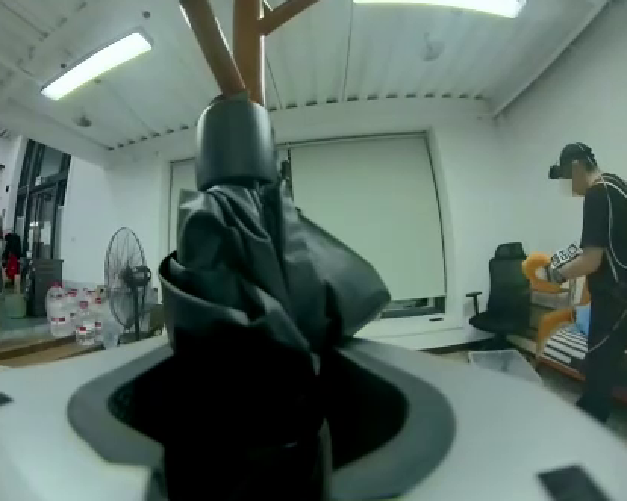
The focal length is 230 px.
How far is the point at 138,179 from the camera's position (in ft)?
8.418

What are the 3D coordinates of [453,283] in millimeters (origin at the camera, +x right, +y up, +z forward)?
(1585, -396, 2531)

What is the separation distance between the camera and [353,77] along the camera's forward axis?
6.544ft

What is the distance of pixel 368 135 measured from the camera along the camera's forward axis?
2682 millimetres

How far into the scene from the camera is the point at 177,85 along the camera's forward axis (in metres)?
1.645

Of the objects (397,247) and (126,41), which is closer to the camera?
(126,41)

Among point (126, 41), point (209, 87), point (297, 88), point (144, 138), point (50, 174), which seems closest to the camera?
point (126, 41)

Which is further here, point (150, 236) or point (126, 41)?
point (150, 236)

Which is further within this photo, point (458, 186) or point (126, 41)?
point (458, 186)

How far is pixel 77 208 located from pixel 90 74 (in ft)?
10.284

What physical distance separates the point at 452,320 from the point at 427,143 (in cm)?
208.6

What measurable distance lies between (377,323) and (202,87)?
3.215 meters

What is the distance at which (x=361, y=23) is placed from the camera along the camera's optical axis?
1.313m

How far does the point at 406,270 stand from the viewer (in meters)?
2.703

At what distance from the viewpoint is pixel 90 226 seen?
8.550 feet

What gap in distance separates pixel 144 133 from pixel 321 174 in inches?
99.91

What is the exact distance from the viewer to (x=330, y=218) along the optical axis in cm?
270.6

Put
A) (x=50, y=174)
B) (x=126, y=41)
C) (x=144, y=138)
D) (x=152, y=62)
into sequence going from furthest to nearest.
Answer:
(x=50, y=174) > (x=144, y=138) > (x=152, y=62) > (x=126, y=41)

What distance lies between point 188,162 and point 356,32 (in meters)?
2.633

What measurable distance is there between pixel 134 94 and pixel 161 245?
1935 mm

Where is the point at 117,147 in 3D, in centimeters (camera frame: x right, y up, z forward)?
(-299.4, 157.2, 247.2)

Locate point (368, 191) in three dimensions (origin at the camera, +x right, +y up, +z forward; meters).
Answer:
(0.667, 0.682, 2.693)

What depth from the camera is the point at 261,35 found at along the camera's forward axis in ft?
0.496
